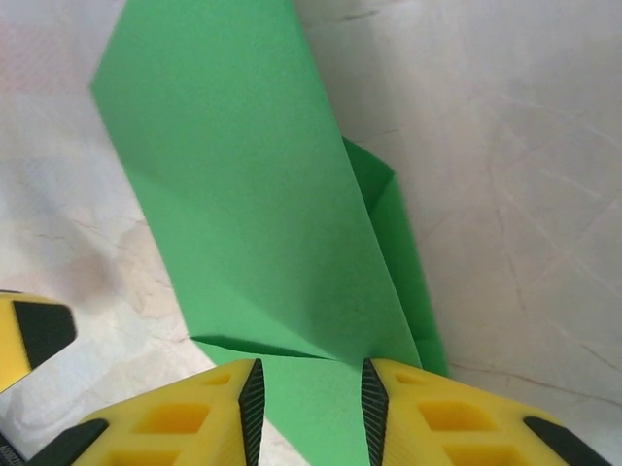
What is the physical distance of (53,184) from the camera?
17.9 centimetres

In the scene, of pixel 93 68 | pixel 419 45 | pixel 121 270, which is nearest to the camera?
pixel 419 45

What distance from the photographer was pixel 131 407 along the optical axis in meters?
0.068

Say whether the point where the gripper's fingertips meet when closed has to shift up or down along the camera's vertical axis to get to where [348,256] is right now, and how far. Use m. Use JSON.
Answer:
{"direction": "up", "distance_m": 0.030}

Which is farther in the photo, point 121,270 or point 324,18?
point 121,270

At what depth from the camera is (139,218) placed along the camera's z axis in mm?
148

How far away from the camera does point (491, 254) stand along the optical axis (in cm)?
8.1

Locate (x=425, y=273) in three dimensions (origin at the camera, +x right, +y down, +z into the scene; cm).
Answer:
(2.8, 0.9, 9.0)

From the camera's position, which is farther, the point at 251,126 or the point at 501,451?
the point at 251,126

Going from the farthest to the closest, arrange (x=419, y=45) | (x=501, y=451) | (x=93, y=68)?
(x=93, y=68)
(x=419, y=45)
(x=501, y=451)

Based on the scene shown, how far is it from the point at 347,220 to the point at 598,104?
0.050m

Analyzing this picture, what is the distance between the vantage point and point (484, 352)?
3.44 inches

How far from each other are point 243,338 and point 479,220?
0.082m

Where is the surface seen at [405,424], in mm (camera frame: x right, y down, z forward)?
(16, 31, 61)

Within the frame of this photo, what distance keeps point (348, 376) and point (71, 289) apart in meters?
0.165

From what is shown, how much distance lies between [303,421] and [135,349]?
97 millimetres

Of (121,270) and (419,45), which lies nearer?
(419,45)

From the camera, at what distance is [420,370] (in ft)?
0.264

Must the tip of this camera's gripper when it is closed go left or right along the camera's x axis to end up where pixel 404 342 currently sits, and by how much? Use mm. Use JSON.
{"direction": "right", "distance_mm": 21}

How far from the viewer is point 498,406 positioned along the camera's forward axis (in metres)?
0.066

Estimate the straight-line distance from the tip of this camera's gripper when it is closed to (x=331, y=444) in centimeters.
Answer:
3.5

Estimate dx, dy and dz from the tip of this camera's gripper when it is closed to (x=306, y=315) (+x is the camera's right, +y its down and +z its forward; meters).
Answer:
(-0.001, -0.014, 0.007)

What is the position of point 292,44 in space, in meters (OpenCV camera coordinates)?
(-0.003, -0.039, 0.079)

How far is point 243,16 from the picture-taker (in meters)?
0.084

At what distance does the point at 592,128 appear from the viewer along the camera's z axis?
0.219 feet

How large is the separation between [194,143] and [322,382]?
76 millimetres
